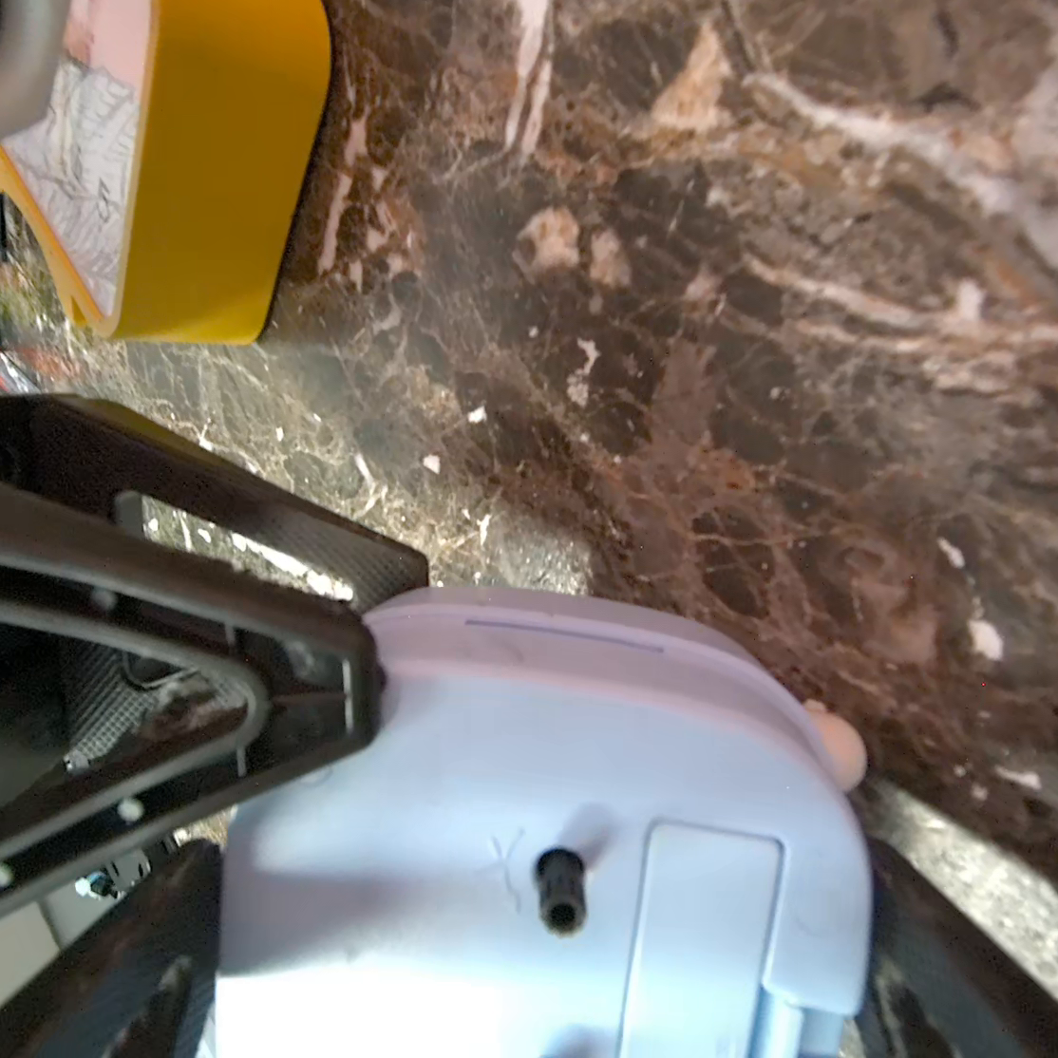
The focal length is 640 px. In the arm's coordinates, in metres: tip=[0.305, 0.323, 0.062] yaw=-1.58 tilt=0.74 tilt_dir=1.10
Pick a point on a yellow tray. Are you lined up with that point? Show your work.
Yellow tray: at (224, 115)
Spot straight below the gripper: (527, 868)
Offset right in the picture ≈ -0.105 m
Offset up in the picture ≈ 0.125 m
Picture right, in the arm's axes = (cos(yaw), sin(yaw)) = (cos(-1.58), sin(-1.58)) = (-0.009, -1.000)
Picture up, in the arm's axes = (-sin(yaw), cos(yaw)) = (1.000, -0.009)
Move = offset right · picture right + offset up · picture up = -0.105 · (-0.009, -1.000) + 0.125 · (1.000, -0.009) = (0.126, 0.104) m
New position = tip + move = (0.305, 0.323) + (0.126, 0.104) = (0.431, 0.427) m
Distance to move = √(0.126² + 0.104²) = 0.163 m
Lined up (within 0.02 m)? 0.163 ≥ 0.02, so no
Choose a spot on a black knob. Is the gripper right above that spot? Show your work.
Black knob: at (559, 890)
Spot straight below the gripper: (527, 868)
Offset right in the picture ≈ 0.015 m
Offset up in the picture ≈ 0.012 m, after correcting for the viewing angle (in raw pixels, the point is below the landing spot)
Picture right, in the arm's axes = (cos(yaw), sin(yaw)) = (cos(-1.58), sin(-1.58)) = (-0.009, -1.000)
Picture up, in the arm's axes = (-sin(yaw), cos(yaw)) = (1.000, -0.009)
Move = offset right · picture right + offset up · picture up = 0.015 · (-0.009, -1.000) + 0.012 · (1.000, -0.009) = (0.012, -0.015) m
New position = tip + move = (0.305, 0.323) + (0.012, -0.015) = (0.317, 0.308) m
Distance to move = √(0.012² + (-0.015)²) = 0.019 m
Lined up (within 0.02 m)? 0.019 < 0.02, so yes
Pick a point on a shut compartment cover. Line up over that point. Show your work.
Shut compartment cover: at (706, 916)
Spot straight below the gripper: (527, 868)
Offset right in the picture ≈ 0.027 m
Offset up in the picture ≈ 0.007 m, after correcting for the viewing angle (in raw pixels, the point is below the landing spot)
Picture right, in the arm's axes = (cos(yaw), sin(yaw)) = (cos(-1.58), sin(-1.58)) = (-0.009, -1.000)
Picture up, in the arm's axes = (-sin(yaw), cos(yaw)) = (1.000, -0.009)
Move = offset right · picture right + offset up · picture up = 0.027 · (-0.009, -1.000) + 0.007 · (1.000, -0.009) = (0.007, -0.027) m
New position = tip + move = (0.305, 0.323) + (0.007, -0.027) = (0.312, 0.296) m
Distance to move = √(0.007² + (-0.027)²) = 0.028 m
Lined up already (within 0.02 m)? 0.028 ≥ 0.02, so no
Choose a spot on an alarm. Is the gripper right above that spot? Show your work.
Alarm: at (487, 766)
Spot straight below the gripper: (527, 868)
Offset right in the picture ≈ 0.004 m
Offset up in the picture ≈ 0.023 m
Picture right, in the arm's axes = (cos(yaw), sin(yaw)) = (cos(-1.58), sin(-1.58)) = (-0.009, -1.000)
Picture up, in the arm's axes = (-sin(yaw), cos(yaw)) = (1.000, -0.009)
Move = offset right · picture right + offset up · picture up = 0.004 · (-0.009, -1.000) + 0.023 · (1.000, -0.009) = (0.023, -0.004) m
New position = tip + move = (0.305, 0.323) + (0.023, -0.004) = (0.328, 0.319) m
Distance to move = √(0.023² + (-0.004)²) = 0.023 m
Lined up (within 0.02 m)? 0.023 ≥ 0.02, so no
